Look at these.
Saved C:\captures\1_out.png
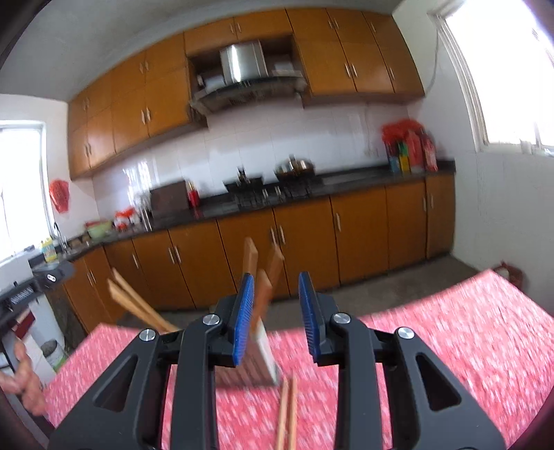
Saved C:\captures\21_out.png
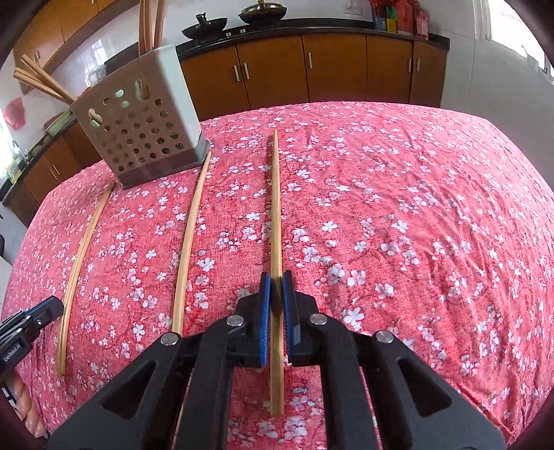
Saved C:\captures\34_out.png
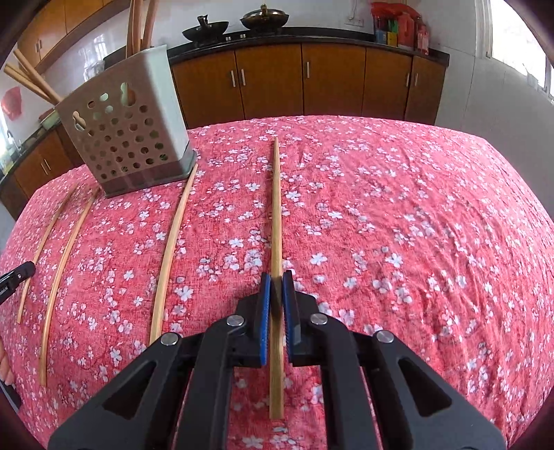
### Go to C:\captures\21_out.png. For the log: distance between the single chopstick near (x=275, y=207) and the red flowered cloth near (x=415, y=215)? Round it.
0.1 metres

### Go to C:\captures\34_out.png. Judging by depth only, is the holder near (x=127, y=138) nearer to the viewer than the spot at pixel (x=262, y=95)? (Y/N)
Y

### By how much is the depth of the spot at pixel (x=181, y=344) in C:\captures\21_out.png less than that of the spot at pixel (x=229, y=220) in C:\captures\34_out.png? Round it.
0.1 metres

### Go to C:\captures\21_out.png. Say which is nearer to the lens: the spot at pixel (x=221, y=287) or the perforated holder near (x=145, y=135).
the spot at pixel (x=221, y=287)

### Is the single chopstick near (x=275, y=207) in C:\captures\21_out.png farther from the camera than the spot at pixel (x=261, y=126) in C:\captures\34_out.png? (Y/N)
N

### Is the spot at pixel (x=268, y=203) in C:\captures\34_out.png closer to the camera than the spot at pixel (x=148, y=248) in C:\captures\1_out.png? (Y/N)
Y

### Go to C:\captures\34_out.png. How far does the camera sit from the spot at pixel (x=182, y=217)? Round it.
0.2 metres

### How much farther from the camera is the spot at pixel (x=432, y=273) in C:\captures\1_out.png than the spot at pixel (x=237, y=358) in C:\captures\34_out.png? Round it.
1.3 metres

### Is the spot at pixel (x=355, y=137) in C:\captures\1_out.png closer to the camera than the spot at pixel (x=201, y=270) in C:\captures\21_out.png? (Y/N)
N

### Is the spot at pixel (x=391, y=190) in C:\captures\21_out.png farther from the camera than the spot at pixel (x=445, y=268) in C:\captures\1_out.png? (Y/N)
N

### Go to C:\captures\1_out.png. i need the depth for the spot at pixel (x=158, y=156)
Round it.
1.8 metres

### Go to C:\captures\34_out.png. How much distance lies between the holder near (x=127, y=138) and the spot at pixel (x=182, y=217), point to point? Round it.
0.1 metres

